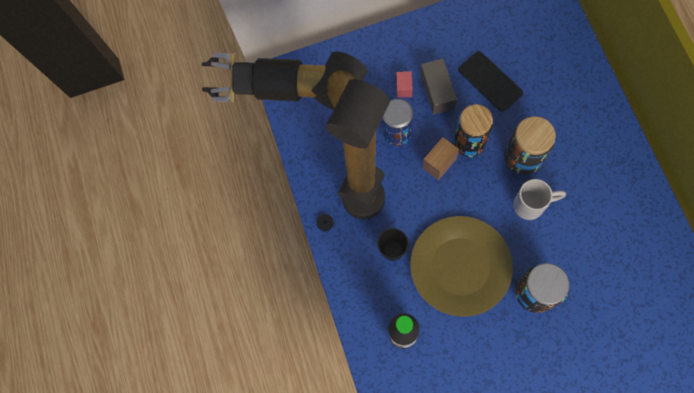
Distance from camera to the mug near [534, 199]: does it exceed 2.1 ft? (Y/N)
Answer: Y.
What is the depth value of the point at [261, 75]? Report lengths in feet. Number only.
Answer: 3.9
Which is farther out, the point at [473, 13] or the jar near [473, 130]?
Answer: point at [473, 13]
